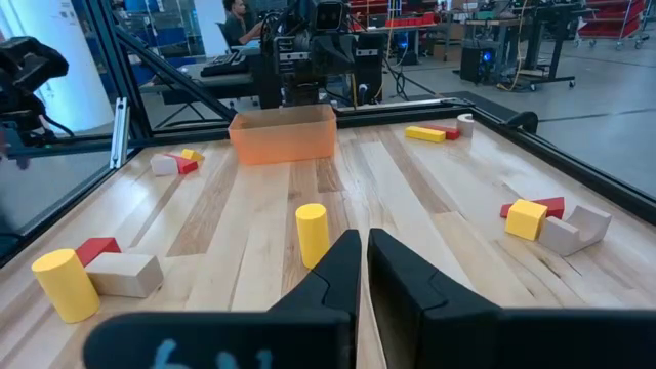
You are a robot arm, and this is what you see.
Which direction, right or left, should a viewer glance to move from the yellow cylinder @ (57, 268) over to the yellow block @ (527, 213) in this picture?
right
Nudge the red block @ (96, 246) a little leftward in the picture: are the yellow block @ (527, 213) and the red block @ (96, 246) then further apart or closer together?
further apart
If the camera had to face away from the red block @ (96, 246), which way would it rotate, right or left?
right
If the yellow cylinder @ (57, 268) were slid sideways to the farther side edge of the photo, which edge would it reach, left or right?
right
